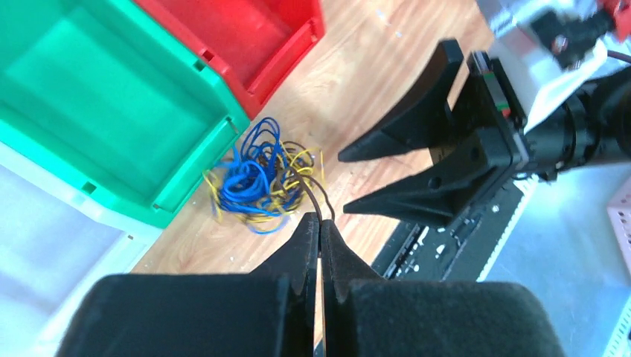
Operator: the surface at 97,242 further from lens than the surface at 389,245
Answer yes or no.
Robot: No
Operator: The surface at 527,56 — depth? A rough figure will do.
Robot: 14cm
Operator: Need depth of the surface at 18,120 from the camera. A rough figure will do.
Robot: 22cm
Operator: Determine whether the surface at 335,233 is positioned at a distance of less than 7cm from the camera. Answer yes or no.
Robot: No
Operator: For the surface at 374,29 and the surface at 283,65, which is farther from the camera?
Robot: The surface at 374,29
